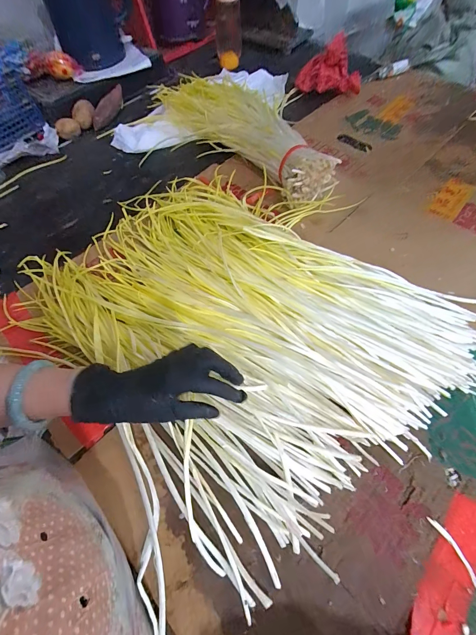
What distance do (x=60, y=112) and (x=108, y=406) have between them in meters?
0.784

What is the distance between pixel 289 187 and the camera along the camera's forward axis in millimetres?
482

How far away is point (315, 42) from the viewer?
836 millimetres

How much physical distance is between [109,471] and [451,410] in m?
0.430

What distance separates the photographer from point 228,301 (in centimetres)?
42.2

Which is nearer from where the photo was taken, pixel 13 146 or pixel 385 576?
pixel 385 576

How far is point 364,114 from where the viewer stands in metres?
0.655

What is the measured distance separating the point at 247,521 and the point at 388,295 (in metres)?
0.344

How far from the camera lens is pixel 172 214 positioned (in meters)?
0.517

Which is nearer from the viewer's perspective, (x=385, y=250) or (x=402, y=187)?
(x=385, y=250)

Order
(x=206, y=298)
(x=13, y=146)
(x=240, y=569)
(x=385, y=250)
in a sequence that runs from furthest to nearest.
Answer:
(x=13, y=146) → (x=385, y=250) → (x=206, y=298) → (x=240, y=569)

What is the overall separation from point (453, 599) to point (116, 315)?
1.661 ft

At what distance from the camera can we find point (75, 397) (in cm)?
28.7

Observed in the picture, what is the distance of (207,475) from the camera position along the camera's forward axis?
338 millimetres

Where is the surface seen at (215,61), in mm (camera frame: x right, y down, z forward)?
(-65, -730, 818)

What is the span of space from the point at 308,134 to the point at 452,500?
0.678 meters

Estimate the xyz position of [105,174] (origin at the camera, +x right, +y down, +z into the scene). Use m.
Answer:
(-0.293, -0.315, 0.633)

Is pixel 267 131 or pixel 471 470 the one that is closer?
pixel 471 470

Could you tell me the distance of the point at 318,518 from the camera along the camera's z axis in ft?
0.955

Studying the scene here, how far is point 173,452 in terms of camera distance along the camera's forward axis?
348mm

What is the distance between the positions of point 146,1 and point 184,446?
1.015 m

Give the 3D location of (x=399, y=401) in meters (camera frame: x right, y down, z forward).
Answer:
(0.195, 0.102, 0.348)

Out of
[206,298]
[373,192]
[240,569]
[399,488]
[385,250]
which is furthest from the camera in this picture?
[373,192]
